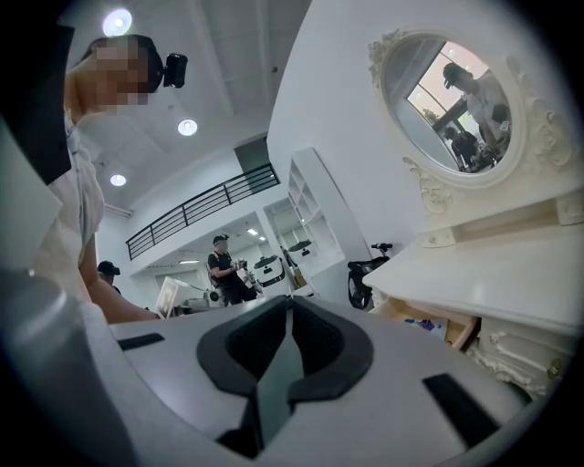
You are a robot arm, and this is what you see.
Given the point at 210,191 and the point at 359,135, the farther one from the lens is the point at 210,191.
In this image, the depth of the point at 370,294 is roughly seventy-two centimetres.
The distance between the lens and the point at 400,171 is fifty-seven centimetres.
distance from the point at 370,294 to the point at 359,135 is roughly ninety-eight centimetres
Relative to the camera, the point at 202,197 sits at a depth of three hundred eighty-eight centimetres.
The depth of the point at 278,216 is four hundred thirty-four centimetres.
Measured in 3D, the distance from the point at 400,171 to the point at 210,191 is four hundred sixty-one centimetres.
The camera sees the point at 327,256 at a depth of one hundred sixty-three centimetres.
